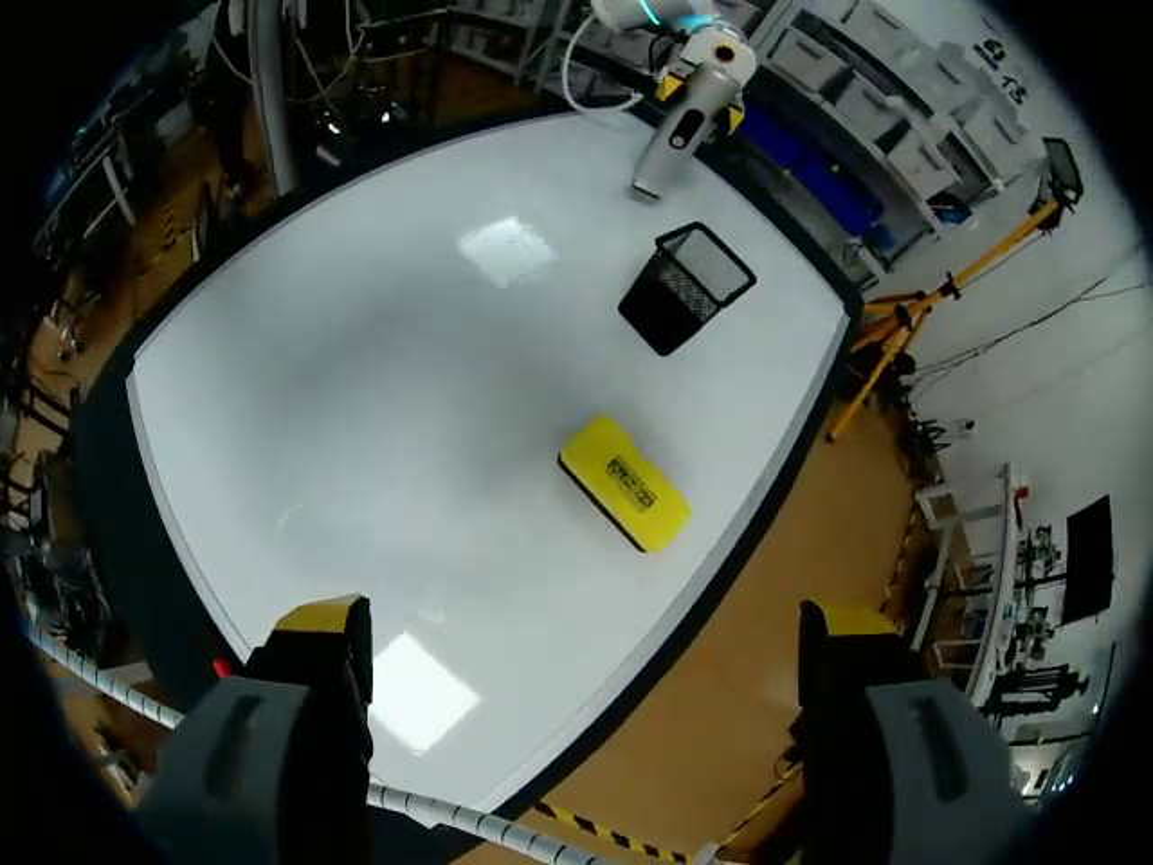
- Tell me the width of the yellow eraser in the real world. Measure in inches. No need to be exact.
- 2 inches
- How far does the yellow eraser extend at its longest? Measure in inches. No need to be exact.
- 4 inches
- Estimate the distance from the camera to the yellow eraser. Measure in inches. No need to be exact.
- 11 inches
